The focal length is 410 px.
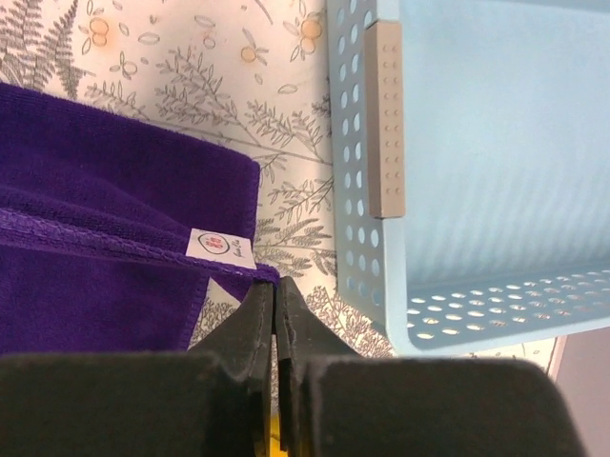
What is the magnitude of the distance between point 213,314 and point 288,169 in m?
0.095

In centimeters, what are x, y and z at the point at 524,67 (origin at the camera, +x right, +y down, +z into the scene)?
(15.3, -11.3, 29.9)

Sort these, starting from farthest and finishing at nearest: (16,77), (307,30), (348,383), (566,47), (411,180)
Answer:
(566,47), (411,180), (307,30), (16,77), (348,383)

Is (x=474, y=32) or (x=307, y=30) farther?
(x=474, y=32)

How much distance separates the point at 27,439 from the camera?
28mm

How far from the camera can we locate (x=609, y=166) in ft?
1.097

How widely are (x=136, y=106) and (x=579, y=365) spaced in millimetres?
391

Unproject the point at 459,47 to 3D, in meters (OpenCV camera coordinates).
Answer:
(0.101, -0.119, 0.279)

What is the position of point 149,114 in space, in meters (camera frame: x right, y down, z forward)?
(-0.083, -0.061, 0.215)

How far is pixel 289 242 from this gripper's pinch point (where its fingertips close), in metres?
0.100

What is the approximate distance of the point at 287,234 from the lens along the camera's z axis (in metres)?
0.247

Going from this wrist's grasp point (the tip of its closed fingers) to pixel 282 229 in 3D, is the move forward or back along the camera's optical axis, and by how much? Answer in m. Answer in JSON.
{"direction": "forward", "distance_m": 0.097}

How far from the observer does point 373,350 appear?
0.898 feet

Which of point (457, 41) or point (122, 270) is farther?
point (457, 41)

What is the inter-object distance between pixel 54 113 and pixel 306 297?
6.66 inches

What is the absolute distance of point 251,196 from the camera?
9.10 inches

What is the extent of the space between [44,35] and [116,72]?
3.7cm

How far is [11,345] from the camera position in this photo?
0.647ft

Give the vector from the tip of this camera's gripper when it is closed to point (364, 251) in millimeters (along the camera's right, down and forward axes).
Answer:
(41, -7, 69)

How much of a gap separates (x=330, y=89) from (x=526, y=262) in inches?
7.61

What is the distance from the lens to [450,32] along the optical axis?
10.85 inches

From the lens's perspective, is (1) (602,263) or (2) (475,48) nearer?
(2) (475,48)

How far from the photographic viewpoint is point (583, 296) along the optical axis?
10.16 inches

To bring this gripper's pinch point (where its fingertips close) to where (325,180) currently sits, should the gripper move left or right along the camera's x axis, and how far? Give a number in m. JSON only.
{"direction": "right", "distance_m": 0.023}

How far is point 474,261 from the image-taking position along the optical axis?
29.5 cm

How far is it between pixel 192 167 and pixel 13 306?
0.374ft

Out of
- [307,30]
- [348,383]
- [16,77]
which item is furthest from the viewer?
[307,30]
